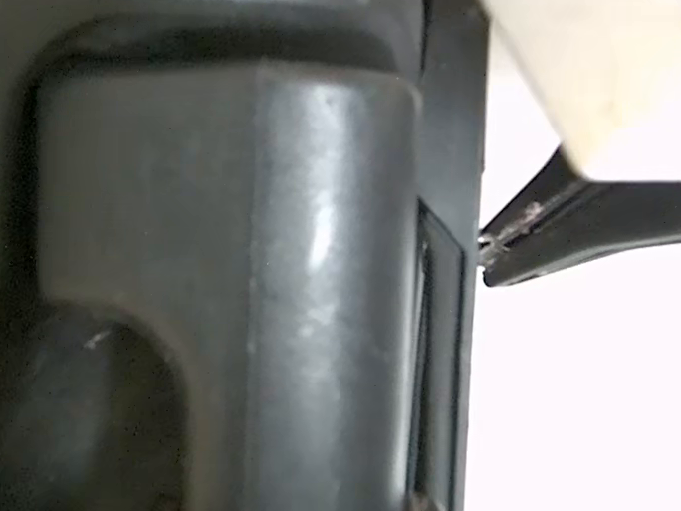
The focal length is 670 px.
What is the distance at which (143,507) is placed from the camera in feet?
0.247

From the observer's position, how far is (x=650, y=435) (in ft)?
0.955

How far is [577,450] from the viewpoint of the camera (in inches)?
11.58

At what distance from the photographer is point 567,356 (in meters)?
0.288

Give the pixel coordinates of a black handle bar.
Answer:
(269, 284)

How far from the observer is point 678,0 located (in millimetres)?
73

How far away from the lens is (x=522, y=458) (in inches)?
11.66

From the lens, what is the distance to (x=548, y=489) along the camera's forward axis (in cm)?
29.8
